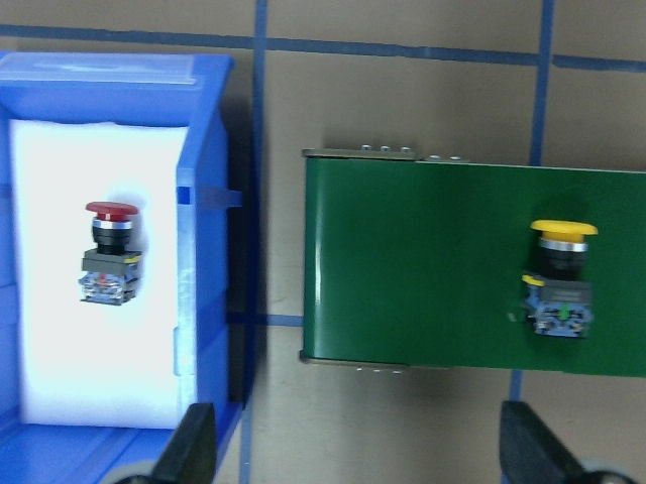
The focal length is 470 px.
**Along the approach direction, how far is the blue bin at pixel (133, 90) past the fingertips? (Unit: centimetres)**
The blue bin at pixel (133, 90) is 19.6 centimetres ahead.

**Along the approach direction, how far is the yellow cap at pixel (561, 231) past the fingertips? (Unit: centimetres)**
The yellow cap at pixel (561, 231) is 17.9 centimetres ahead.

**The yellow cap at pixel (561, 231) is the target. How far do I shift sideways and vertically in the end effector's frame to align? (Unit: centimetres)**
The in-plane displacement from the gripper axis to the yellow cap at pixel (561, 231) amounts to 15.4 centimetres to the right and 4.7 centimetres up.

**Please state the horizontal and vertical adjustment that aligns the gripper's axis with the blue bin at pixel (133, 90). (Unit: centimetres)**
To center the blue bin at pixel (133, 90) on the tool axis, the gripper moves 15.3 centimetres to the left and 14.8 centimetres up.

